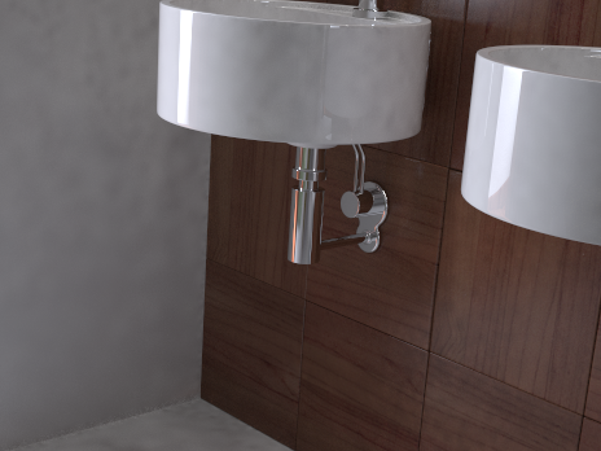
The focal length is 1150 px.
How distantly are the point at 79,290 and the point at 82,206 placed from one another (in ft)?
0.54

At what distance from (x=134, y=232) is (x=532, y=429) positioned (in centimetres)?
89

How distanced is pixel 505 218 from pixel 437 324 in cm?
68

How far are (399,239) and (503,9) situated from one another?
43cm

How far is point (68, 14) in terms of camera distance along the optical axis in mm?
2055

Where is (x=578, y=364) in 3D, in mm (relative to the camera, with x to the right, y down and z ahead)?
(418, 209, 1714)

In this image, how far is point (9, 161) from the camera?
80.4 inches

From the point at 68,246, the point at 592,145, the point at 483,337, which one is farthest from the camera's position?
the point at 68,246

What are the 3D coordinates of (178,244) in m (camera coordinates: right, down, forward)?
(-0.25, 0.04, 2.34)

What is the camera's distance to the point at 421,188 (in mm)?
1912

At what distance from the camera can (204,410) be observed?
2.42 meters

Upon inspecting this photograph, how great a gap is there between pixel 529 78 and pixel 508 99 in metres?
0.04

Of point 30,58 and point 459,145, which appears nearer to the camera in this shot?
point 459,145

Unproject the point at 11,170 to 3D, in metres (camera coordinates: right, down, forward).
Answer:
(-0.51, -0.10, 2.05)

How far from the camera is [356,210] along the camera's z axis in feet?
6.40

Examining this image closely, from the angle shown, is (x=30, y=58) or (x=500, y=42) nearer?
(x=500, y=42)

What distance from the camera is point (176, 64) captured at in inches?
66.3

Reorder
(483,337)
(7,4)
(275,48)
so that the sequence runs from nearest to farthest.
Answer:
(275,48)
(483,337)
(7,4)

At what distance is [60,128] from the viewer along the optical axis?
6.87 ft

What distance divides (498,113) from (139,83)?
1.06m

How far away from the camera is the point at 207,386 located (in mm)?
2447

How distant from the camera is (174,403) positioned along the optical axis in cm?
243

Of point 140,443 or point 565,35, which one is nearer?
point 565,35
